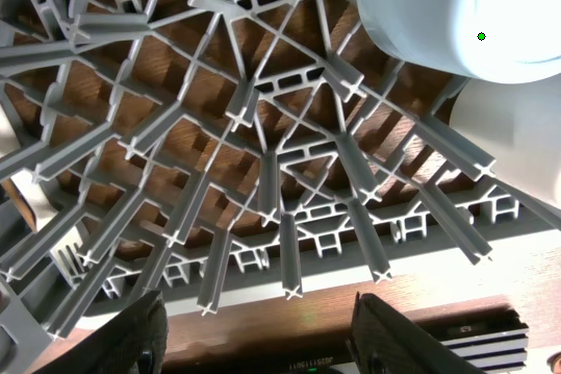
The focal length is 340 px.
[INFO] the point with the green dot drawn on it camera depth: 0.101 meters
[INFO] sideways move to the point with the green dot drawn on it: 0.067 meters to the right
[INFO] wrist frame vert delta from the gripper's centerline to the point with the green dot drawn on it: 0.070 meters up
